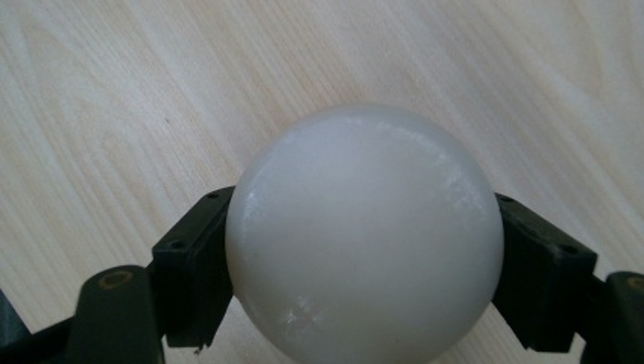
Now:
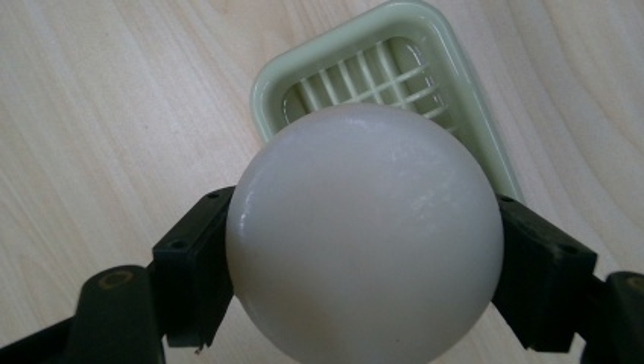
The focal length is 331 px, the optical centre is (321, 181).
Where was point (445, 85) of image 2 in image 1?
out of view
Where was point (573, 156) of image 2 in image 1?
out of view
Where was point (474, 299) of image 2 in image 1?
on the gripper
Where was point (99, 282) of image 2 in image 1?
on the gripper
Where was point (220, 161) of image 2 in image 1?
out of view
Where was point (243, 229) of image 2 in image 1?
moved
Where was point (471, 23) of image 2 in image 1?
out of view
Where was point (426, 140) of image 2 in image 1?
moved
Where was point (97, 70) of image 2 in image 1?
out of view
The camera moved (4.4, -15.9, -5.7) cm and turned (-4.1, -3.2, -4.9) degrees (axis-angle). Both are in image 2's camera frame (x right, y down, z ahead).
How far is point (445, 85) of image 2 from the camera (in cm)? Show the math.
Same point in image 1: out of view, so can't triangulate
Depth ≈ 12.9 cm
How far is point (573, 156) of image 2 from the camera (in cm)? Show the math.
Same point in image 1: out of view, so can't triangulate
Depth ≈ 15.4 cm
